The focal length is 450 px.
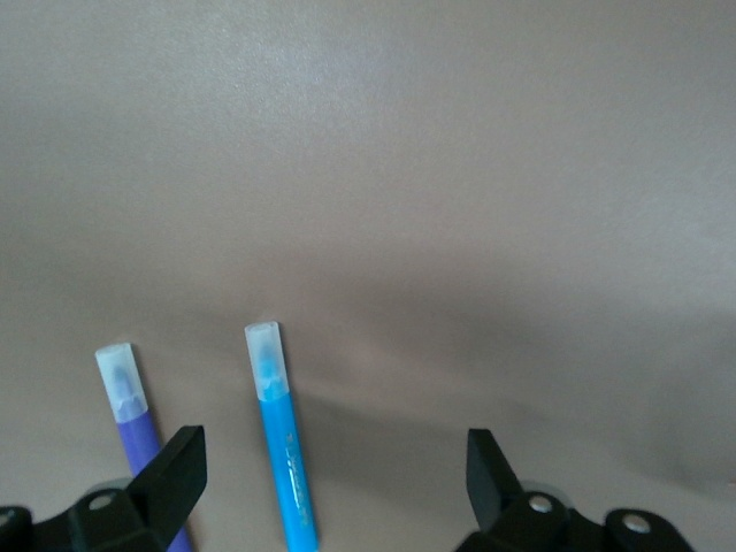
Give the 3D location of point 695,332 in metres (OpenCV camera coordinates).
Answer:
(0.155, 0.026, 0.211)

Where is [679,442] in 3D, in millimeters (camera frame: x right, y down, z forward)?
(156, 83, 223)

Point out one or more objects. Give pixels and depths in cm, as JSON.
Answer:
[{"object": "blue marker", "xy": [283, 434], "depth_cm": 21.6}]

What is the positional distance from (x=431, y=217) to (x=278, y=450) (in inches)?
5.27

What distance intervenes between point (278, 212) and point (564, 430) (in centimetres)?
17.7

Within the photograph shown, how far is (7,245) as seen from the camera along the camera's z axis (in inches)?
8.22

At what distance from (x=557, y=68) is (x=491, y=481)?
0.166 meters

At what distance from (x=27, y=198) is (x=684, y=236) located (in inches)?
11.92

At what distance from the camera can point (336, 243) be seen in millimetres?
205

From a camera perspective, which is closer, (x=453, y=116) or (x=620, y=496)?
(x=453, y=116)

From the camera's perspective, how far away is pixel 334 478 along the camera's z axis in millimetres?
232

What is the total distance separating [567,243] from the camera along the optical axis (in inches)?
7.99

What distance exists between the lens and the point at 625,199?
198 mm

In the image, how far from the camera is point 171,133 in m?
0.196

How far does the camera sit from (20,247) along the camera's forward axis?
20.9cm

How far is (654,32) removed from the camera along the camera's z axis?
184 millimetres

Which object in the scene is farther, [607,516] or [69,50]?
[69,50]

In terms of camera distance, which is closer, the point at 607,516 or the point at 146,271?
the point at 607,516
